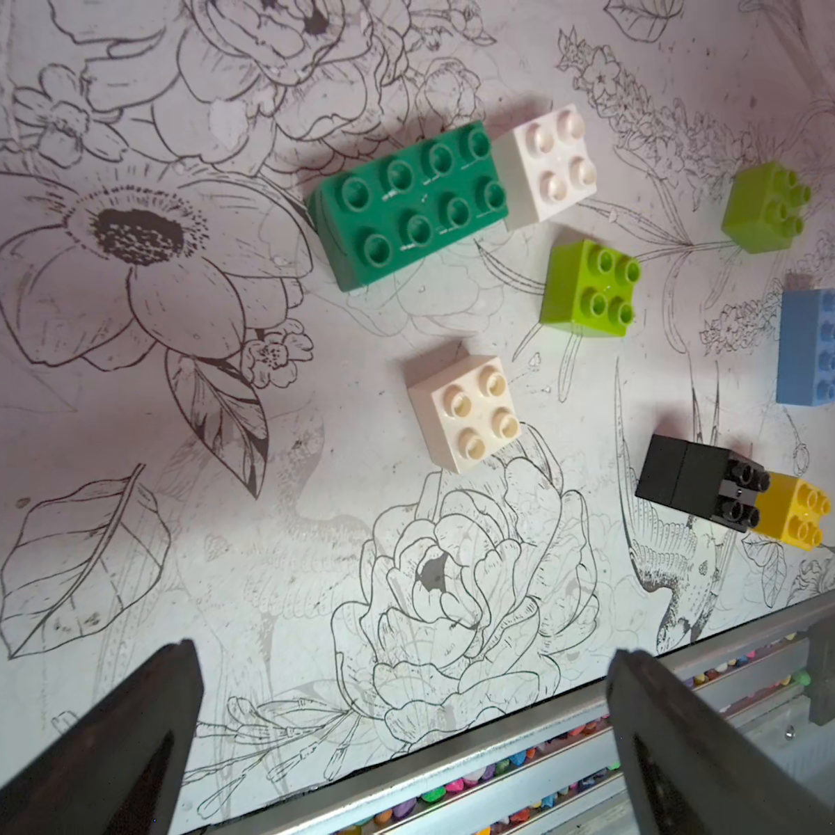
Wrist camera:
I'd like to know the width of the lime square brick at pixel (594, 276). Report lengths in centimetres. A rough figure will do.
Maybe 4 cm.
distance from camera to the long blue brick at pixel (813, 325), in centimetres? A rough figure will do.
It's roughly 27 cm from the lens.
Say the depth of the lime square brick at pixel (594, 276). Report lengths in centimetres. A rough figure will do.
About 19 cm.
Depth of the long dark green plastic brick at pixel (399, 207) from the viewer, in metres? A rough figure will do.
0.15 m or so.
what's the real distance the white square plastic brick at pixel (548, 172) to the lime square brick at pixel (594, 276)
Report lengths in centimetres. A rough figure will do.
4 cm or so.
